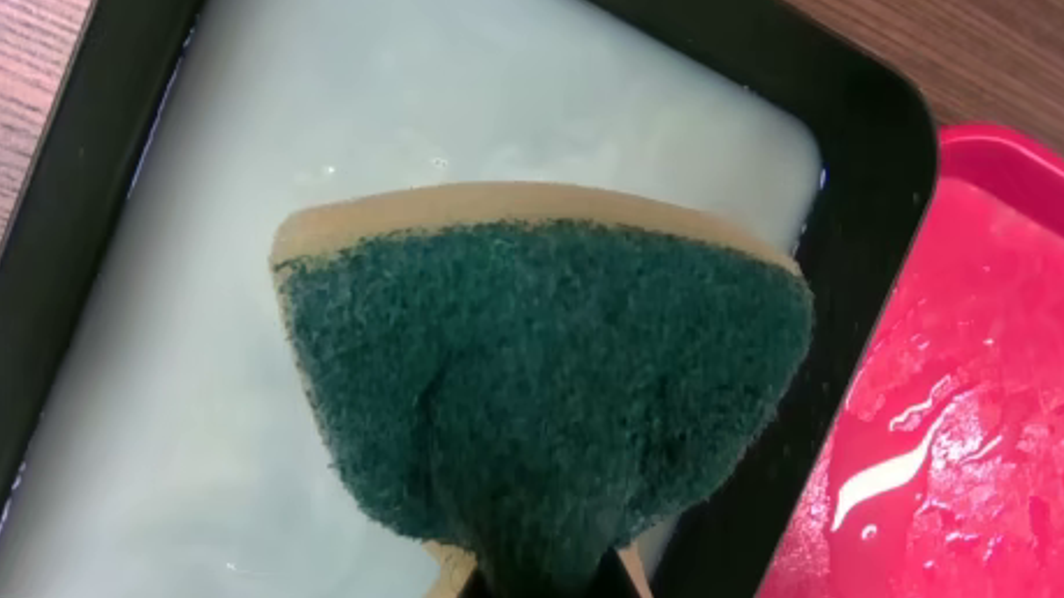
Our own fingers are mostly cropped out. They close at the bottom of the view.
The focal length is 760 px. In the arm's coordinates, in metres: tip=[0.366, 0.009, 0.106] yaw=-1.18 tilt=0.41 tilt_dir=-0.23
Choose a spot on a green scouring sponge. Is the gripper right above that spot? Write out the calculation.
Green scouring sponge: at (548, 330)
Going straight down, the gripper lands at: (545, 588)
Offset right in the picture ≈ -0.005 m
Offset up in the picture ≈ 0.036 m
Picture right, in the arm's axes = (cos(yaw), sin(yaw)) = (cos(-1.18), sin(-1.18)) = (0.381, -0.925)
Picture up, in the arm's axes = (-sin(yaw), cos(yaw)) = (0.925, 0.381)
Move = offset right × picture right + offset up × picture up = -0.005 × (0.381, -0.925) + 0.036 × (0.925, 0.381) = (0.031, 0.018) m
Target = tip + move = (0.366, 0.009) + (0.031, 0.018) = (0.397, 0.027) m
Length of the move = √(0.031² + 0.018²) = 0.036 m
Lined up (within 0.02 m)? 0.036 ≥ 0.02, so no
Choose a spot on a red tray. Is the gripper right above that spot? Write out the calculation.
Red tray: at (1044, 518)
Going straight down, the gripper lands at: (545, 588)
Offset right in the picture ≈ 0.213 m
Offset up in the picture ≈ -0.056 m, ignoring height (the point only appears above the landing spot because of the viewpoint)
Picture right, in the arm's axes = (cos(yaw), sin(yaw)) = (cos(-1.18), sin(-1.18)) = (0.381, -0.925)
Picture up, in the arm's axes = (-sin(yaw), cos(yaw)) = (0.925, 0.381)
Move = offset right × picture right + offset up × picture up = 0.213 × (0.381, -0.925) + (-0.056) × (0.925, 0.381) = (0.029, -0.218) m
Target = tip + move = (0.366, 0.009) + (0.029, -0.218) = (0.395, -0.209) m
Length of the move = √(0.029² + (-0.218)²) = 0.220 m
Lined up (within 0.02 m)? 0.220 ≥ 0.02, so no
